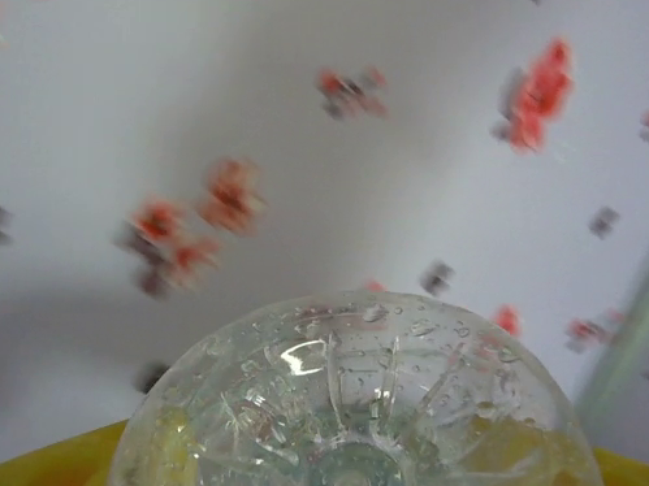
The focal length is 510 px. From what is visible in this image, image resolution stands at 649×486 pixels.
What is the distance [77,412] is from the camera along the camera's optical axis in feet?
1.59

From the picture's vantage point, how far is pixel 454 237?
0.59 meters

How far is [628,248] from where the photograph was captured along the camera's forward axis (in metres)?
0.75

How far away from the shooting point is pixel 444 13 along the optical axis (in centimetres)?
46.2

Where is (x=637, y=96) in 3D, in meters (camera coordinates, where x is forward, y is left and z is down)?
(0.614, -0.377, -0.176)

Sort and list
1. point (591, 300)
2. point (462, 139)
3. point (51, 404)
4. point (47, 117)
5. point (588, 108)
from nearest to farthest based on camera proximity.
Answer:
1. point (47, 117)
2. point (51, 404)
3. point (462, 139)
4. point (588, 108)
5. point (591, 300)

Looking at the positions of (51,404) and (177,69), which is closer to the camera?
(177,69)

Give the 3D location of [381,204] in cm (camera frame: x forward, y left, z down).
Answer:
(52.8, -5.9, -3.9)

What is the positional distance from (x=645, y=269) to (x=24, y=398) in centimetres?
85.5

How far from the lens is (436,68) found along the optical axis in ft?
1.59

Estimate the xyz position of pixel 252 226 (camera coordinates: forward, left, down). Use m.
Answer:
(0.477, 0.067, -0.015)

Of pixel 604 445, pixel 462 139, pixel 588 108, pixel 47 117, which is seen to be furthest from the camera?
pixel 604 445

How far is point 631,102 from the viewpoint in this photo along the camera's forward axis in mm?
613

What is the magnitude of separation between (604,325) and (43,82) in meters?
0.84

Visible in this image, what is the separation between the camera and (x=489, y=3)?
0.47 m

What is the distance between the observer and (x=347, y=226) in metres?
0.52

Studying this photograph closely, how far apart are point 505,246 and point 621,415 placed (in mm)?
457

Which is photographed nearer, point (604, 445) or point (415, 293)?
point (415, 293)

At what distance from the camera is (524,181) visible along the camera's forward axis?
1.964 feet

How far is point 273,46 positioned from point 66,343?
31.4cm

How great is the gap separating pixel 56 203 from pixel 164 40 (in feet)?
0.49

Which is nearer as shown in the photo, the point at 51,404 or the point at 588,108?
the point at 51,404

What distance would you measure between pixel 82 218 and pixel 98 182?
33 millimetres
